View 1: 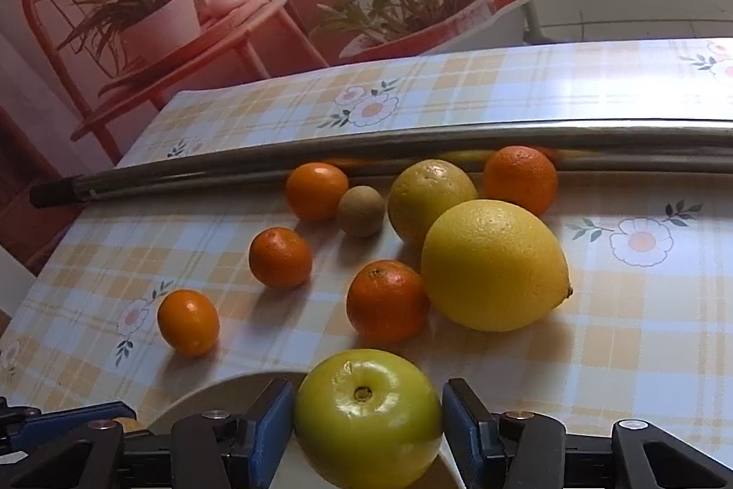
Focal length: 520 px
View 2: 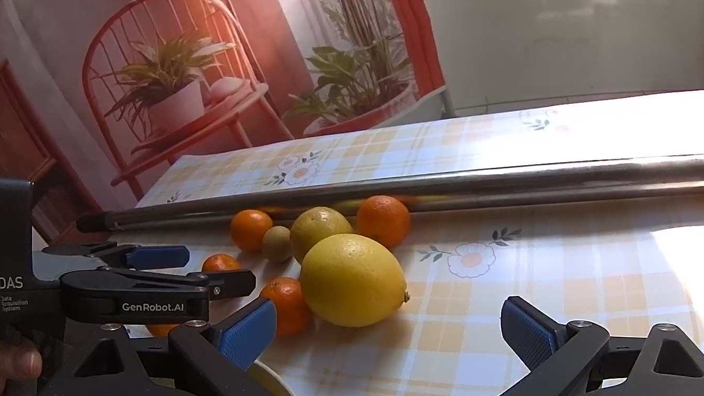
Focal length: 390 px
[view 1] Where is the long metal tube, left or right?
right

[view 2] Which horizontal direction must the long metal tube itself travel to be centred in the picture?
left

